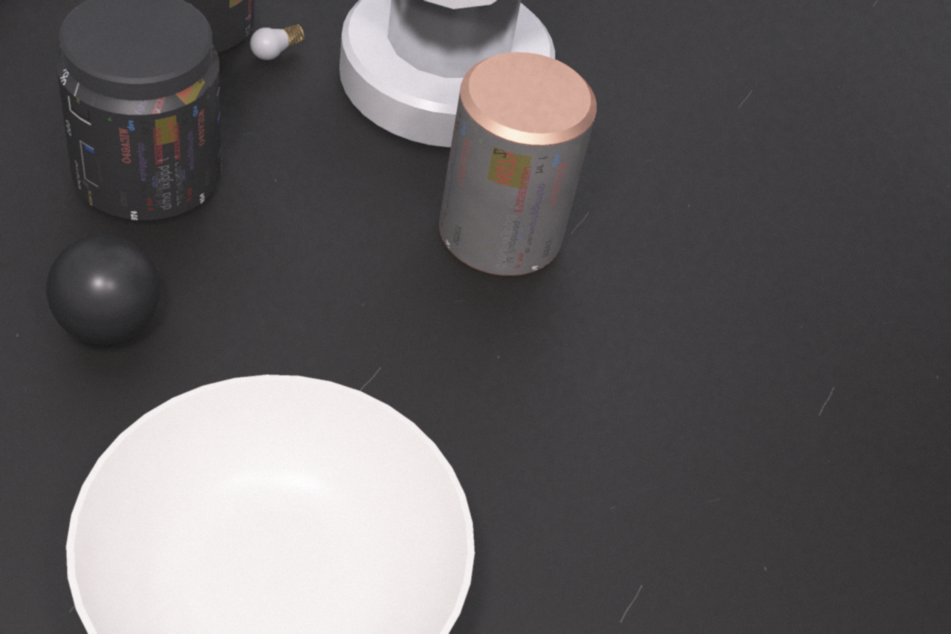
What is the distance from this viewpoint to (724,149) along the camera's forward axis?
86.6 cm

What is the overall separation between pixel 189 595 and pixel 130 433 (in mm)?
79

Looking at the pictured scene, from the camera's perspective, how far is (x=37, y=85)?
0.819 meters

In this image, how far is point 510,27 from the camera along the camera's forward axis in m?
0.818

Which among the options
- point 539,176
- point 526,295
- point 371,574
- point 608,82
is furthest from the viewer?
point 608,82

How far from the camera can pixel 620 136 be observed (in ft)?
2.823

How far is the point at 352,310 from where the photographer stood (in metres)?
0.736

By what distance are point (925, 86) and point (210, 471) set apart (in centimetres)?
58.8

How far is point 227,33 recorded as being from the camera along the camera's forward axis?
0.847 m

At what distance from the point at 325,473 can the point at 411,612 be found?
88mm

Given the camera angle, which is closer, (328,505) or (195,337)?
(328,505)

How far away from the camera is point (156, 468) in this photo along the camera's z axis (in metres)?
0.624

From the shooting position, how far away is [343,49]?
834 mm

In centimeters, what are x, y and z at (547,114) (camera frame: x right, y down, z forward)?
(3.8, -10.6, 69.6)

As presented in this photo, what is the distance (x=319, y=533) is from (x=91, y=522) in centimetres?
10.8

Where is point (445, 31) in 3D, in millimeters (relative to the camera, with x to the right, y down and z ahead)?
(-18, -171, 796)

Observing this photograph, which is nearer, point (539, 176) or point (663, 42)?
point (539, 176)
